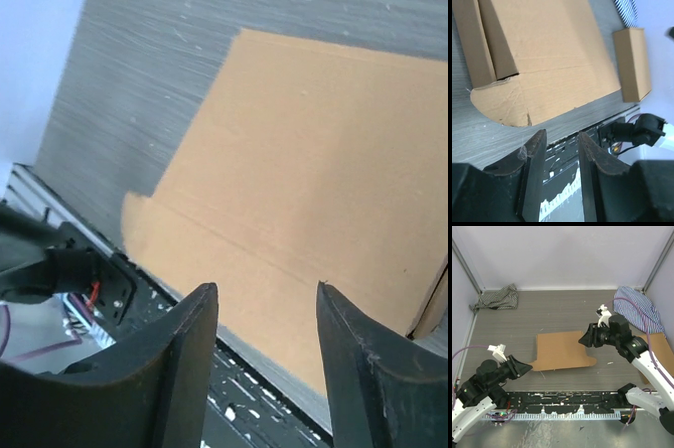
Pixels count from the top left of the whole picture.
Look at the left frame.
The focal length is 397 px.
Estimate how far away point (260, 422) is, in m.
0.41
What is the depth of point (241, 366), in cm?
43.1
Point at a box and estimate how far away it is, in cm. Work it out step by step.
Location: (345, 177)
Edge pixels: (233, 331), (420, 59)
Size in the image = √((420 − 233)² + (331 − 59)²) = 330 px
Physical size ≈ 24.0 cm
Distance from the camera = focal length × physical size / size in the image = 397 × 24.0 / 330 = 28.9 cm
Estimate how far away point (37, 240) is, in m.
0.33
